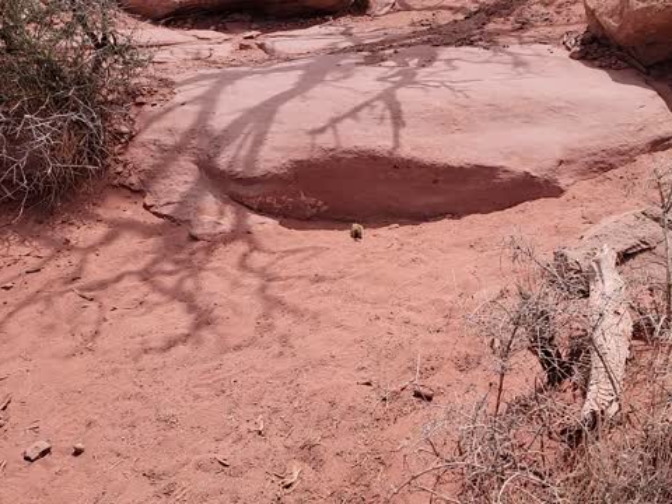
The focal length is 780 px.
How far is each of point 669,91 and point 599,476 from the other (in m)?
3.54

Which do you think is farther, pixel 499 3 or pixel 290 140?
pixel 499 3

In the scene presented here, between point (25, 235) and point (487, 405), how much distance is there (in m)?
2.73

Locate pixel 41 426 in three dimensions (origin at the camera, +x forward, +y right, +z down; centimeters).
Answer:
(298, -111, 66)

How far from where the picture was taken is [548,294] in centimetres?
258

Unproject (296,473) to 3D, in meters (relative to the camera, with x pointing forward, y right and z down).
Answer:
(2.60, -0.13, 0.74)

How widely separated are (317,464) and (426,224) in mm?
1786

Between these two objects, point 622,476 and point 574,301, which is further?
point 574,301

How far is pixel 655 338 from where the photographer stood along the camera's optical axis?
2436 millimetres

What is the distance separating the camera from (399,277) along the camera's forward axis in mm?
3599

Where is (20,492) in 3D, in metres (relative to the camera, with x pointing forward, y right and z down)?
(2.70, -1.07, 0.82)

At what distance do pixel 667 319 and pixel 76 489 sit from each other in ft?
6.76

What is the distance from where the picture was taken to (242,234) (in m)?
4.12

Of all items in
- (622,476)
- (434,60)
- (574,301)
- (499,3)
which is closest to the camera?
(622,476)

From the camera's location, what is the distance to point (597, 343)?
2432mm

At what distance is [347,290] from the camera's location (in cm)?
355

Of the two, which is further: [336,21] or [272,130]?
[336,21]

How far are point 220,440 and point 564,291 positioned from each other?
132 centimetres

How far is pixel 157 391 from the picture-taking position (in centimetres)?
308

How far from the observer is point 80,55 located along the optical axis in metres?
4.49

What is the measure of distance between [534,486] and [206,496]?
1.05 metres

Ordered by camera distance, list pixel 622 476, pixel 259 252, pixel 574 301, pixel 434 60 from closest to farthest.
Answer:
pixel 622 476 < pixel 574 301 < pixel 259 252 < pixel 434 60

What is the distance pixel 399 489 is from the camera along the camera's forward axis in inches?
96.4
